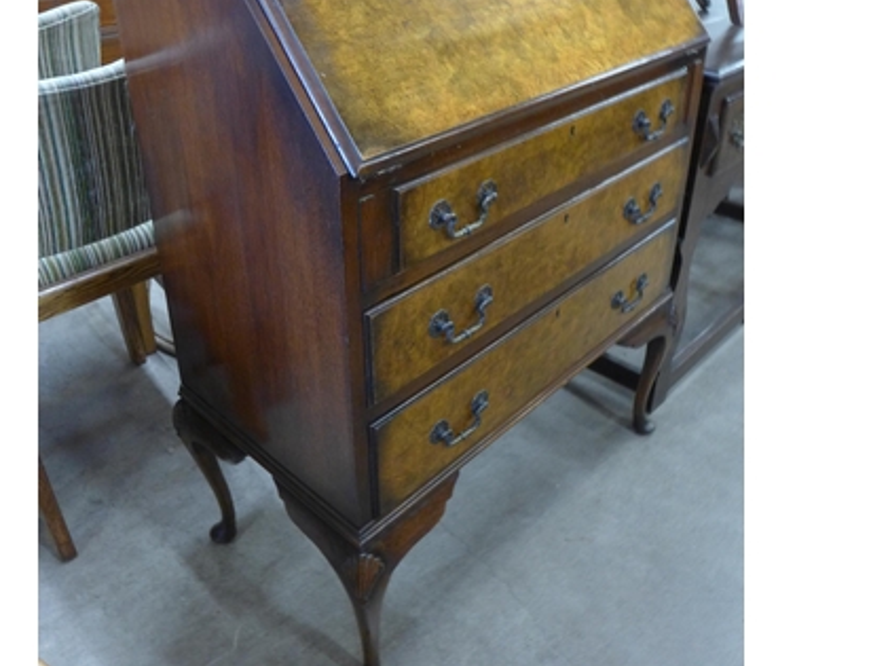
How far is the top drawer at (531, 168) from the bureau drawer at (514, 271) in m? 0.15m
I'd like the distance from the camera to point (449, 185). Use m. 1.23m
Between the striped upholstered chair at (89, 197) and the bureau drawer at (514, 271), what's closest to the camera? the bureau drawer
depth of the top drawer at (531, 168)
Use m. 1.35m
